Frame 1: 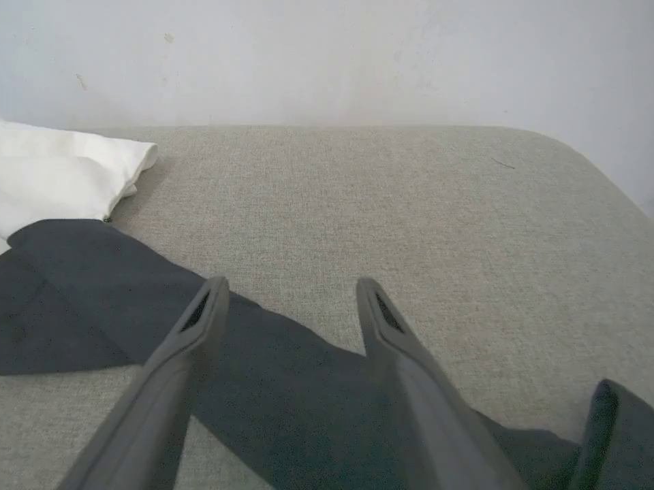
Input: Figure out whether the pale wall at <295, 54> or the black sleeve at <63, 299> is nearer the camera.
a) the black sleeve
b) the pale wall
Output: a)
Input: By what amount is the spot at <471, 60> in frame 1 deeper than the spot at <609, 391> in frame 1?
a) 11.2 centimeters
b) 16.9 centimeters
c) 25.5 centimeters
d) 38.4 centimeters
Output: c)
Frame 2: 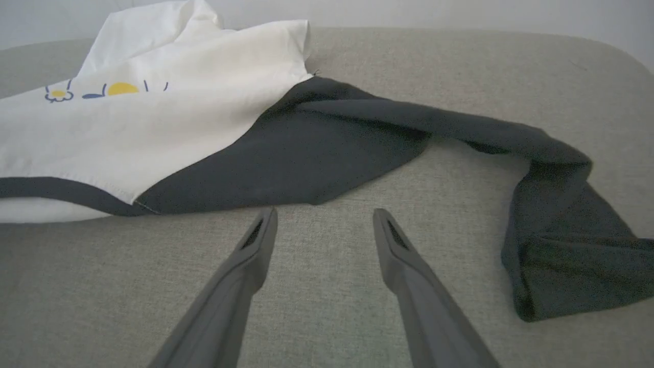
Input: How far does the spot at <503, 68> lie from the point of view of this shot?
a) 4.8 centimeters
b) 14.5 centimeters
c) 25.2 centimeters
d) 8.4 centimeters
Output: c)
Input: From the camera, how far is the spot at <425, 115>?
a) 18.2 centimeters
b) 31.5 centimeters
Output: a)
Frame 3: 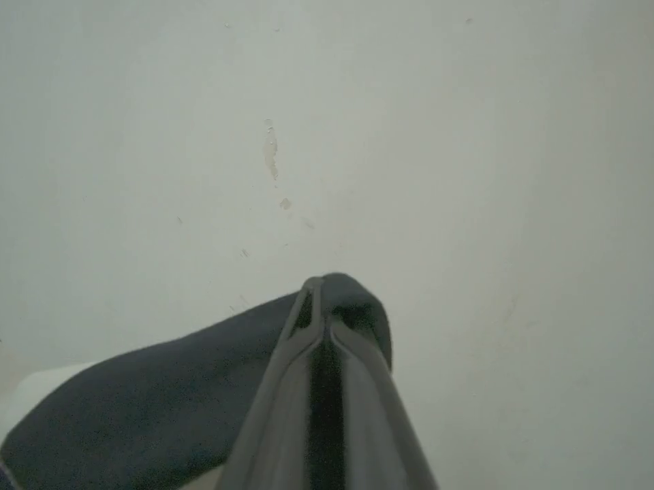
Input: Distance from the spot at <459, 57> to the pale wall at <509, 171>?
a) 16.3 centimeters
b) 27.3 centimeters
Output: a)
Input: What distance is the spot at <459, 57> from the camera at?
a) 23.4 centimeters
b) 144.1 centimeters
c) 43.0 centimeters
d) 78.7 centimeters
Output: c)
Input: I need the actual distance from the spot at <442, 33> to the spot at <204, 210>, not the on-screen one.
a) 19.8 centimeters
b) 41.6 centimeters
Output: b)
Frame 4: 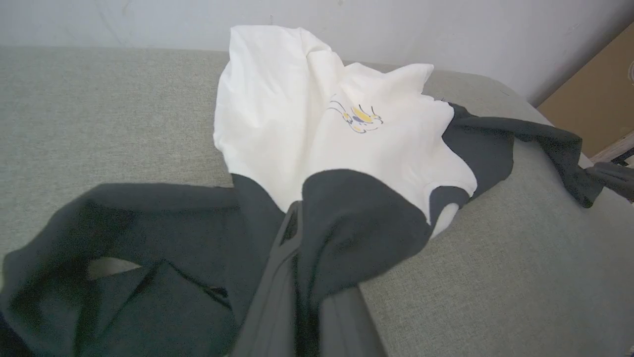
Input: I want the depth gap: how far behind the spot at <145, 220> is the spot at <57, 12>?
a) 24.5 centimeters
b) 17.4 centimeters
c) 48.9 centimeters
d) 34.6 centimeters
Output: b)
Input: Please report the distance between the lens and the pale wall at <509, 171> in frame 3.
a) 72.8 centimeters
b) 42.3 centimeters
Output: b)
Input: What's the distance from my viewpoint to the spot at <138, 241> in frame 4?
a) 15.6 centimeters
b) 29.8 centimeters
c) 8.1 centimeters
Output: a)
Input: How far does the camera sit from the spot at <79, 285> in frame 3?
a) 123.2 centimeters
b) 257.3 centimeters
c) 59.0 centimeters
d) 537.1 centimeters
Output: c)
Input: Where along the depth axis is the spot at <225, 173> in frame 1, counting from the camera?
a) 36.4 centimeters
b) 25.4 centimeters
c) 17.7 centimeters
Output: b)
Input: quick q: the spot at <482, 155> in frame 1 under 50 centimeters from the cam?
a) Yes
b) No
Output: a)
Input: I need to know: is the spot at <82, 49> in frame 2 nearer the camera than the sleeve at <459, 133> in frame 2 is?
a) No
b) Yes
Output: a)
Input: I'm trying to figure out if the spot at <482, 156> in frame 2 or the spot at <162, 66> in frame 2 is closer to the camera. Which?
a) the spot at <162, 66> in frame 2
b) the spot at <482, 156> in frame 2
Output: b)
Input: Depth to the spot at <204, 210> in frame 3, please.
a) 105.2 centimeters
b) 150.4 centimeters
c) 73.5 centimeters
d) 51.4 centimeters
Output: d)
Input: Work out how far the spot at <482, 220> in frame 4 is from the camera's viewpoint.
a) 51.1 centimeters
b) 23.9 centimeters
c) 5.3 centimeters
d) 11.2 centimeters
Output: b)
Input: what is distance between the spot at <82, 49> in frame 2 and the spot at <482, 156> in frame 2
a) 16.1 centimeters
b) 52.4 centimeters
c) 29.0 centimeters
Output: b)
